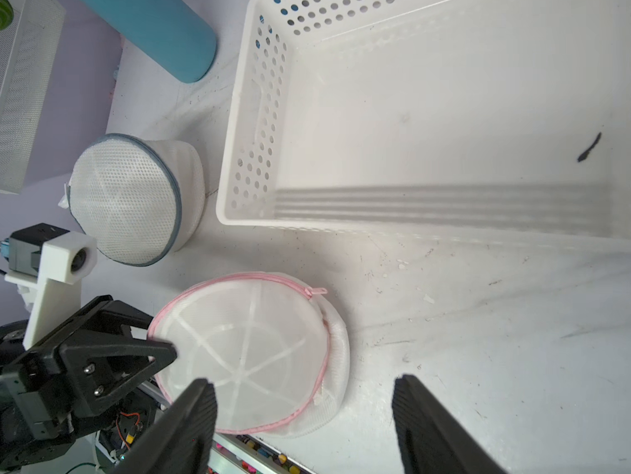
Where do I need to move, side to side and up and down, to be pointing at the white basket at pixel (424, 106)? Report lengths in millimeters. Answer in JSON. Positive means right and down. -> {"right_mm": 123, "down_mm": -67}
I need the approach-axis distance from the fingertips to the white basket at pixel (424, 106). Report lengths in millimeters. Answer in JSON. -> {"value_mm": 249}
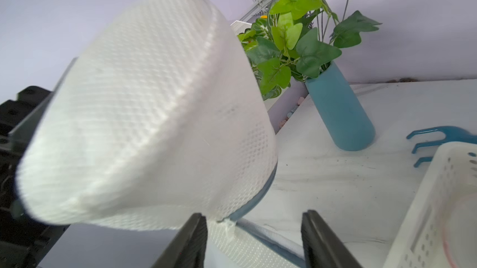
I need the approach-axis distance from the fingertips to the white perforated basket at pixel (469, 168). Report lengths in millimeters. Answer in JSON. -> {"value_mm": 155}
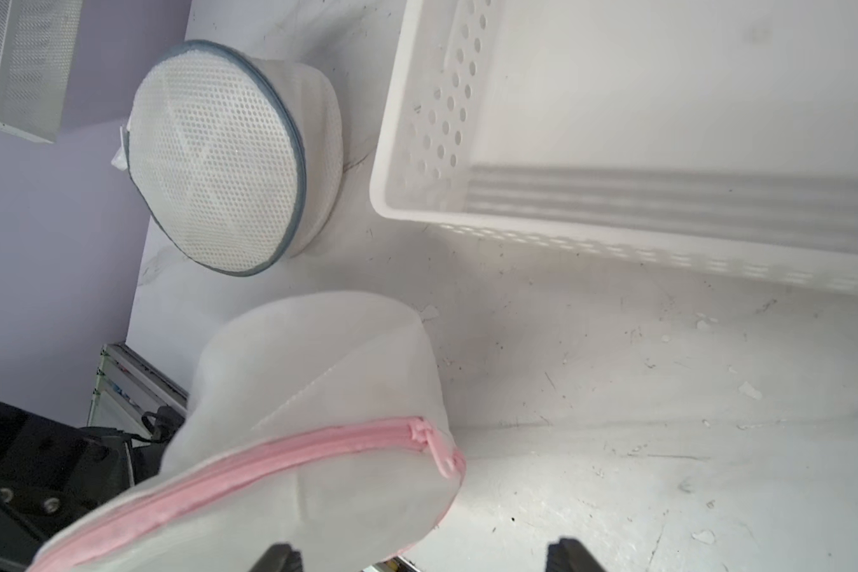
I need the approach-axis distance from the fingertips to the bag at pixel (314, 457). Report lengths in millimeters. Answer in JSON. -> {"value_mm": 42}
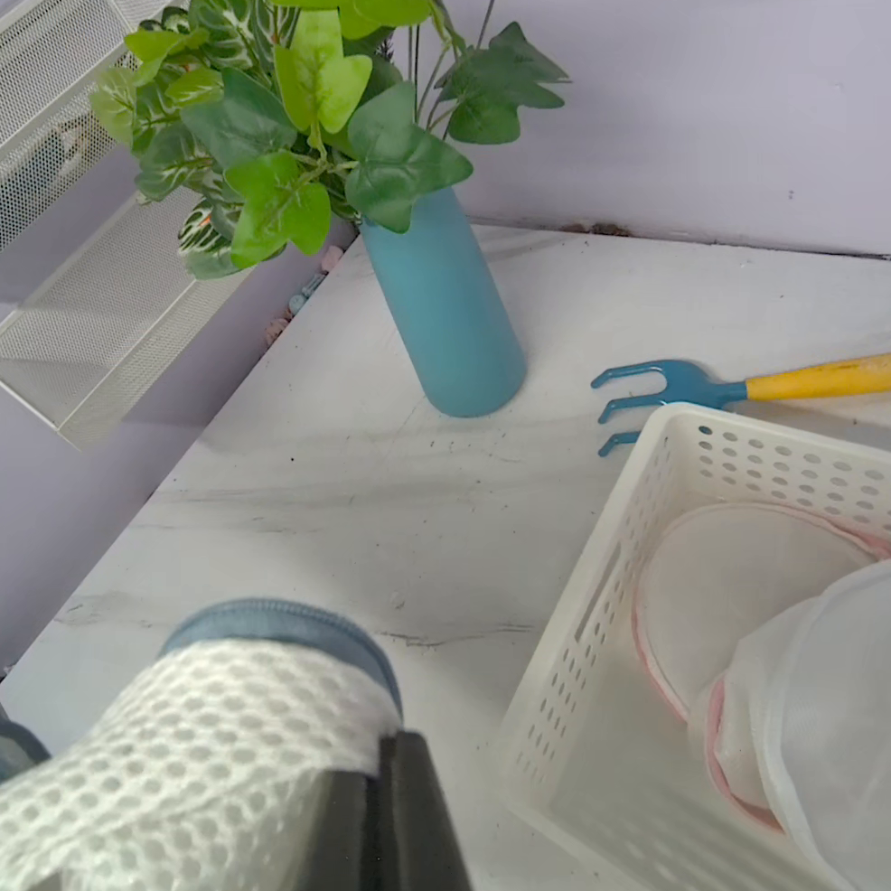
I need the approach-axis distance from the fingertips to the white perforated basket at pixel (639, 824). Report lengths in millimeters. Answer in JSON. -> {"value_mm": 156}
